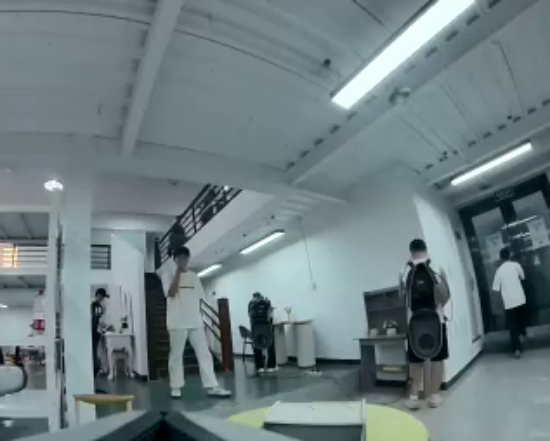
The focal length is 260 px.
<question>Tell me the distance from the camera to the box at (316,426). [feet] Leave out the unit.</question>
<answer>1.7</answer>
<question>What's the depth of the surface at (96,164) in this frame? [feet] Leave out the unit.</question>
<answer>6.9</answer>
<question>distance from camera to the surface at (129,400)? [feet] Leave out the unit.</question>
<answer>3.4</answer>
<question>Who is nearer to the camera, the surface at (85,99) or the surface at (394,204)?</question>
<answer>surface at (85,99)</answer>
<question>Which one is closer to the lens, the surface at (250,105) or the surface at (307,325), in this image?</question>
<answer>surface at (250,105)</answer>
